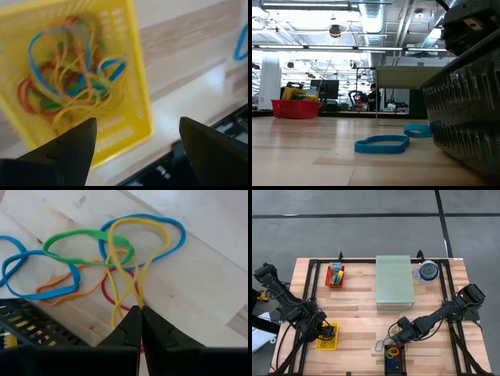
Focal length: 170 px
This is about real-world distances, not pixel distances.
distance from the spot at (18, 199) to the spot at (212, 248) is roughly 17.1 centimetres
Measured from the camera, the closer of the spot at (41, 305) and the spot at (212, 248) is the spot at (212, 248).
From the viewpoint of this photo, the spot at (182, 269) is 13.8 centimetres away.
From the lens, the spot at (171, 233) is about 13.4 centimetres away.
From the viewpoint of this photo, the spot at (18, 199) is 15.0 centimetres away.
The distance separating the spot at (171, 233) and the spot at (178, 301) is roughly 5.7 centimetres.
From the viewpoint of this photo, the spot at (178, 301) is 14.4 centimetres away.
